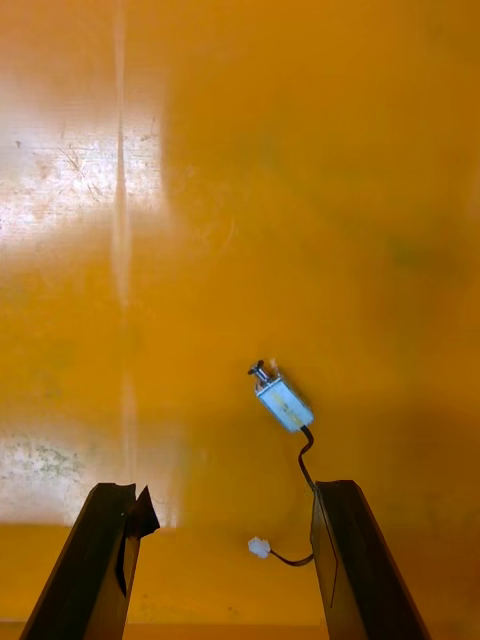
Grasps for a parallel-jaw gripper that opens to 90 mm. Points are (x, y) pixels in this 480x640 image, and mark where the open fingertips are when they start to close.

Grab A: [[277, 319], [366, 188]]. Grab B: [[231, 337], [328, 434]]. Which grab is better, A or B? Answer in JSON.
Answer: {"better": "B", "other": "misses"}

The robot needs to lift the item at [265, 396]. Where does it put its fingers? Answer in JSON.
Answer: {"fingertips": [[243, 417], [314, 361]]}

